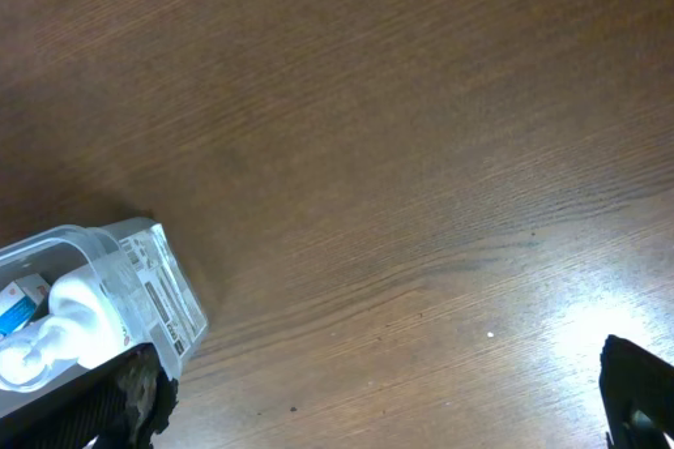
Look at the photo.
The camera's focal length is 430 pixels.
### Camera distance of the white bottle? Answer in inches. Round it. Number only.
10

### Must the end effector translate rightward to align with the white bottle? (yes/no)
no

